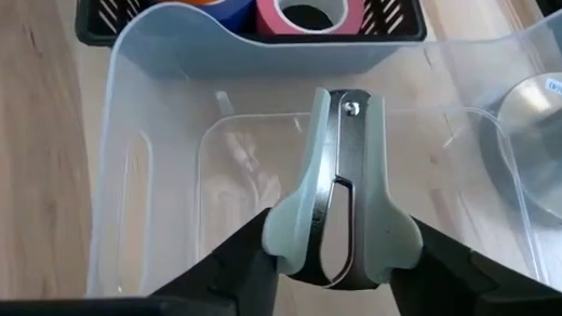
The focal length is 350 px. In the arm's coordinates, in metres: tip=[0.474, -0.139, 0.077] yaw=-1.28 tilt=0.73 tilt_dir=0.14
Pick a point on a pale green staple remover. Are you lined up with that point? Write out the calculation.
Pale green staple remover: pixel (340, 199)
Spot straight below the gripper: (336, 218)
Offset right in the picture ~ -0.003 m
Offset up in the picture ~ 0.002 m
Picture right, in the arm's axes = (cos(yaw), sin(yaw)) = (cos(-1.28), sin(-1.28)) = (0.287, -0.958)
Picture up, in the arm's axes = (-sin(yaw), cos(yaw)) = (0.958, 0.287)
Move = offset right * picture right + offset up * picture up = -0.003 * (0.287, -0.958) + 0.002 * (0.958, 0.287) = (0.001, 0.003) m
Goal = tip + move = (0.474, -0.139) + (0.001, 0.003) = (0.475, -0.136) m
Distance to move = sqrt(0.001**2 + 0.003**2) = 0.003 m
Lined up (within 0.02 m)? 0.003 < 0.02, so yes
